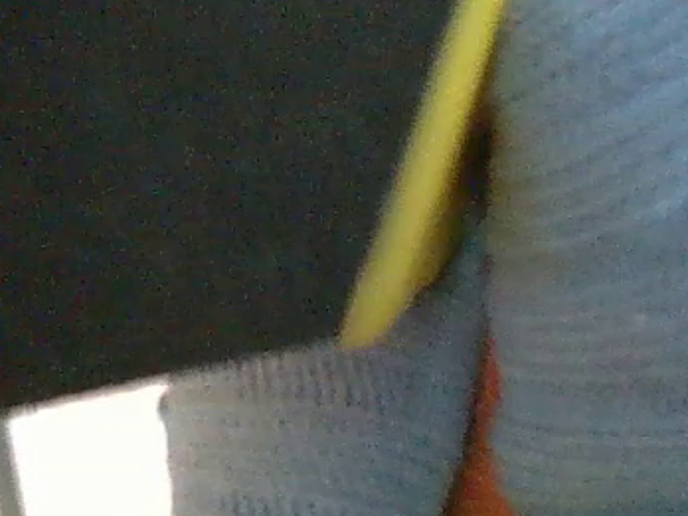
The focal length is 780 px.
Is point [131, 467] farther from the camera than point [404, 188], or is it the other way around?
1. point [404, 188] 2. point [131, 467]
2.

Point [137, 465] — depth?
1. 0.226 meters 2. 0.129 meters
2.

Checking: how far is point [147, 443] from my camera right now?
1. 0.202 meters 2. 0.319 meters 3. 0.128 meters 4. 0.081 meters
3.

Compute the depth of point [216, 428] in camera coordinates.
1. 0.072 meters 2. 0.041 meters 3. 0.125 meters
1.

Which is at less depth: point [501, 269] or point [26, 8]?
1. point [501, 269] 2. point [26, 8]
2.

